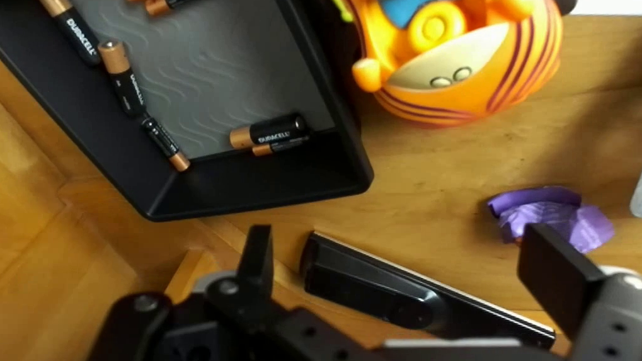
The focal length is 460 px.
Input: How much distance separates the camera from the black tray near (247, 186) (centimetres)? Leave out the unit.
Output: 29.6
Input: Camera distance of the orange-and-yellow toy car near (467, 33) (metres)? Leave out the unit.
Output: 0.168
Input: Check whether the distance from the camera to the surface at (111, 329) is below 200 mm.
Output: Yes.
